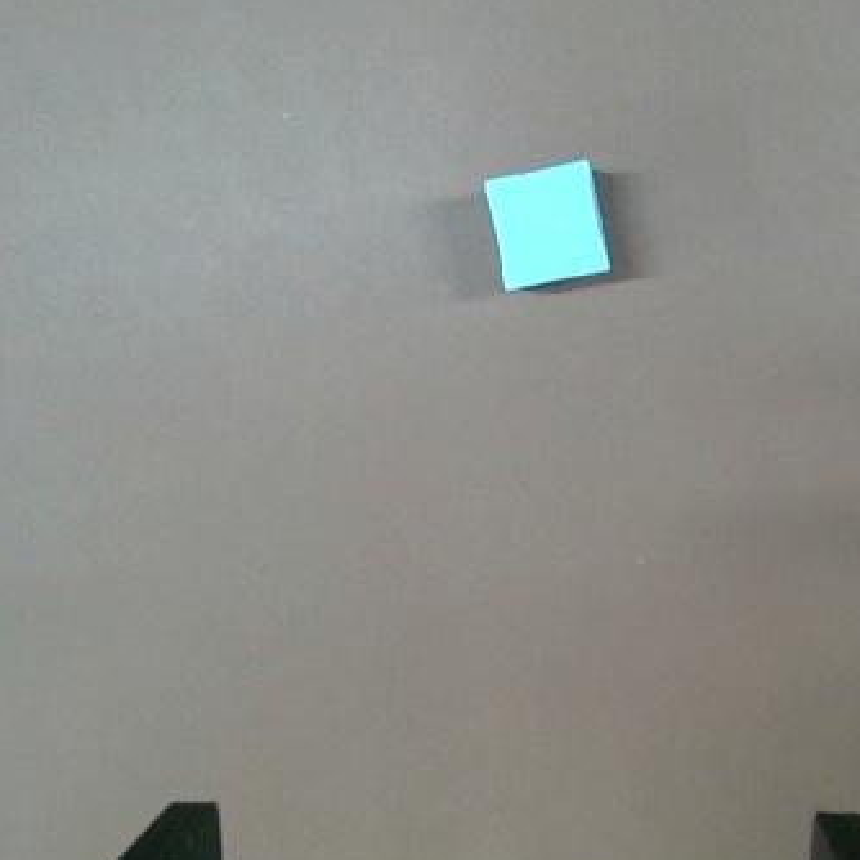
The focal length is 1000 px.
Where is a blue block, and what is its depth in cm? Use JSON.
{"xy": [547, 212], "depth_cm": 54.6}
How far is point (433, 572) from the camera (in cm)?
63.9
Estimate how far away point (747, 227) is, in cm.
58.9
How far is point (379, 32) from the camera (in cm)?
57.3
